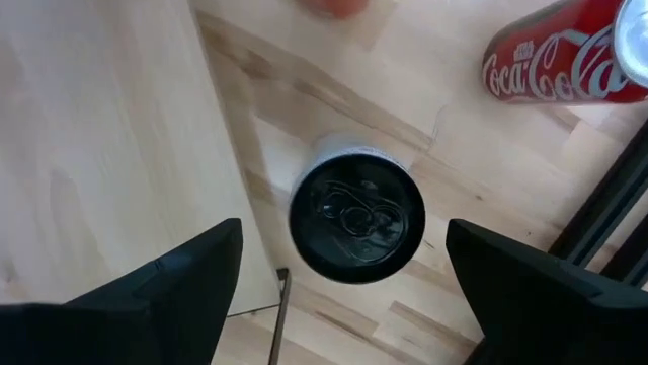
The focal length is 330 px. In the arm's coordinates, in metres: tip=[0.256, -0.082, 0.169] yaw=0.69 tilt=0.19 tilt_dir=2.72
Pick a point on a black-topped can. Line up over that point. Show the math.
Black-topped can: at (356, 216)
Spot straight below the gripper: (353, 215)
Gap right in the image ≈ 0.002 m
Gap up in the image ≈ -0.001 m
Image right, in the arm's axes = (cos(yaw), sin(yaw)) = (cos(0.69), sin(0.69)) = (0.771, 0.637)
Image up, in the arm's axes = (-sin(yaw), cos(yaw)) = (-0.637, 0.771)
Move = gap right × image right + gap up × image up = 0.002 × (0.771, 0.637) + (-0.001) × (-0.637, 0.771) = (0.002, 0.001) m
Target = tip + move = (0.256, -0.082) + (0.002, 0.001) = (0.258, -0.081) m
Length of the move = √(0.002² + 0.001²) = 0.002 m
Lined up before the move (within 0.02 m)? 0.002 < 0.02, so yes
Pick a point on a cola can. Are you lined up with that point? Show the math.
Cola can: at (565, 57)
Spot straight below the gripper: (353, 215)
Gap right in the image ≈ 0.109 m
Gap up in the image ≈ 0.069 m
Image right, in the arm's axes = (cos(yaw), sin(yaw)) = (cos(0.69), sin(0.69)) = (0.771, 0.637)
Image up, in the arm's axes = (-sin(yaw), cos(yaw)) = (-0.637, 0.771)
Move = gap right × image right + gap up × image up = 0.109 × (0.771, 0.637) + 0.069 × (-0.637, 0.771) = (0.040, 0.123) m
Target = tip + move = (0.256, -0.082) + (0.040, 0.123) = (0.296, 0.041) m
Length of the move = √(0.040² + 0.123²) = 0.129 m
Lined up (within 0.02 m)? 0.129 ≥ 0.02, so no
